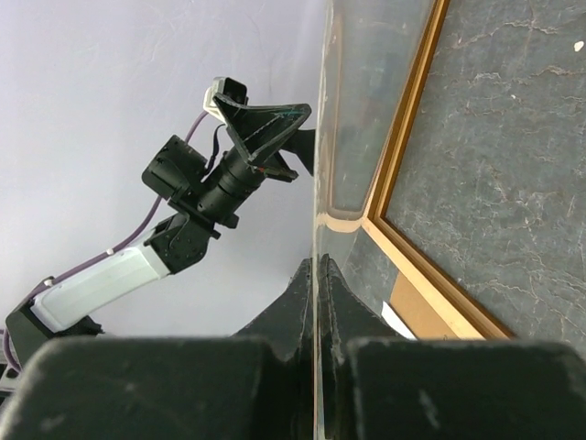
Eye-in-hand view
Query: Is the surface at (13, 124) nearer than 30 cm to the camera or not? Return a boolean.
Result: false
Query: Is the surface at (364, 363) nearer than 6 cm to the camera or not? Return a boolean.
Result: true
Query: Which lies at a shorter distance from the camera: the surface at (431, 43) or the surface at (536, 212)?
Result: the surface at (536, 212)
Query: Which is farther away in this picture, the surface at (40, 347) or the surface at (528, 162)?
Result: the surface at (40, 347)
